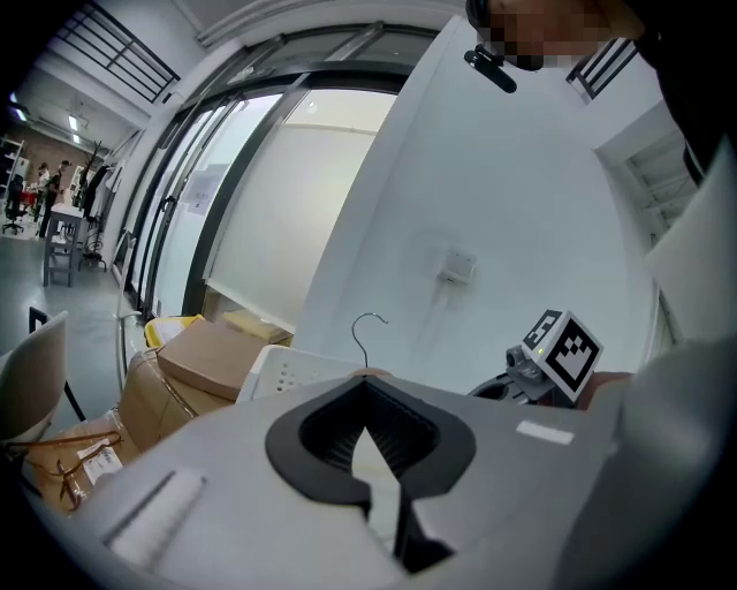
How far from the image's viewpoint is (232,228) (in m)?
0.945

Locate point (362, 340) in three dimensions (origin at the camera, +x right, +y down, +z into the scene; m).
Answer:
(-0.012, 0.133, 0.486)

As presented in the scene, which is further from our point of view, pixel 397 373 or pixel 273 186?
pixel 273 186

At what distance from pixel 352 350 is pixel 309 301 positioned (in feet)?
0.625

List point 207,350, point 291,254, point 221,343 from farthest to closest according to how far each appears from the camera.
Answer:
point 291,254, point 221,343, point 207,350

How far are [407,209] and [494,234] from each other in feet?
0.934

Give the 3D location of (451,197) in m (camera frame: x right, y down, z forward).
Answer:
(0.262, -0.296, 0.462)

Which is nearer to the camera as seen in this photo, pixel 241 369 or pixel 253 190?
pixel 241 369

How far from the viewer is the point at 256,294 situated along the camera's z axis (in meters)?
0.927

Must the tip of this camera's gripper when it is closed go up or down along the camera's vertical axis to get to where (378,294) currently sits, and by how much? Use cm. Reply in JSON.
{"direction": "up", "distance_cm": 5.2}

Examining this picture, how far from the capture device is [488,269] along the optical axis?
0.453 m

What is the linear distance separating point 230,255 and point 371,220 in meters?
1.008

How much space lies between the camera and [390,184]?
1.567ft

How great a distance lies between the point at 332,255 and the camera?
477 millimetres

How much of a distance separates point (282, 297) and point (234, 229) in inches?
23.66

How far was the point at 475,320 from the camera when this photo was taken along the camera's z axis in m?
0.456

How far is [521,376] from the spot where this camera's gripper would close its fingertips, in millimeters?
192

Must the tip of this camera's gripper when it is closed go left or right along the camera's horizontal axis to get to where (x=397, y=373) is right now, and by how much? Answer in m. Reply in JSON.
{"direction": "right", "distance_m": 0.084}

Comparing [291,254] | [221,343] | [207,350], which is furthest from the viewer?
[291,254]

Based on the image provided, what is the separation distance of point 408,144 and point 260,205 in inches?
35.97

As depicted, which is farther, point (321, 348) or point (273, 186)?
point (273, 186)

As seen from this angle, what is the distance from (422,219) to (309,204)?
2.252 ft

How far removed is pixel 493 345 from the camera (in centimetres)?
44.9

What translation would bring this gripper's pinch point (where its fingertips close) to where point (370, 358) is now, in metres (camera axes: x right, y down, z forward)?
(0.003, 0.134, 0.374)

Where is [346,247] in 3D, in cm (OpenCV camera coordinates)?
(-5.7, -13.2, 47.5)

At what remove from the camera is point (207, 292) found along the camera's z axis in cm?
99.1

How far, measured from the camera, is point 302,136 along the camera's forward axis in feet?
2.900
